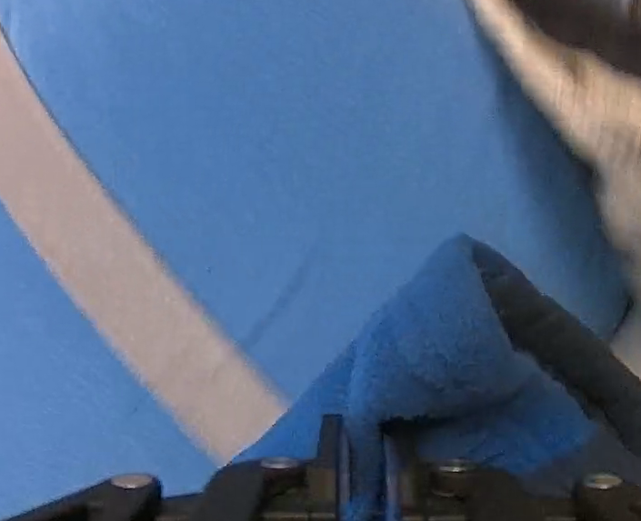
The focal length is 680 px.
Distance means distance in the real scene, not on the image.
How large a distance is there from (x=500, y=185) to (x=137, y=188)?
153 millimetres

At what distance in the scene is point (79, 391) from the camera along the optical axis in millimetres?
301

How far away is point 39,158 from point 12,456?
0.491ft

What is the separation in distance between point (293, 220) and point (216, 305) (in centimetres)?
4.9

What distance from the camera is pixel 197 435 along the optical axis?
0.994 feet

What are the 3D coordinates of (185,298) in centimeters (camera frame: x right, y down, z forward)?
(-5.8, 1.6, 28.9)

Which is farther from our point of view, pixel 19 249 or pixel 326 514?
pixel 19 249

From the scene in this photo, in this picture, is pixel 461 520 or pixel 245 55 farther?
pixel 245 55

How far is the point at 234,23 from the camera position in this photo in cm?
27.0

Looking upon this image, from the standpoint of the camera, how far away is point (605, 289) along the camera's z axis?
0.977 ft

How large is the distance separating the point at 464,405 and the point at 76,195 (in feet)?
0.711

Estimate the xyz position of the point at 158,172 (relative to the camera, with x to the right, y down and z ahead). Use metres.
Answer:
(-0.068, -0.037, 0.280)

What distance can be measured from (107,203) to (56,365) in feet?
0.264

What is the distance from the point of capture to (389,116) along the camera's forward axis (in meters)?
0.273

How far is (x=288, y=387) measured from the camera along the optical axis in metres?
0.295

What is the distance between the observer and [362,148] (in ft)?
0.903

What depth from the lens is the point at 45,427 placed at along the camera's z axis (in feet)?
1.005

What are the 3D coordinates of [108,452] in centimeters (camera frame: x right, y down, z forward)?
(-10.2, 9.1, 30.7)

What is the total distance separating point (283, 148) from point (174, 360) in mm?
104

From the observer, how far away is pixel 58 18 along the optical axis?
27.8cm

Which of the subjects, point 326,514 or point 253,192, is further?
point 253,192
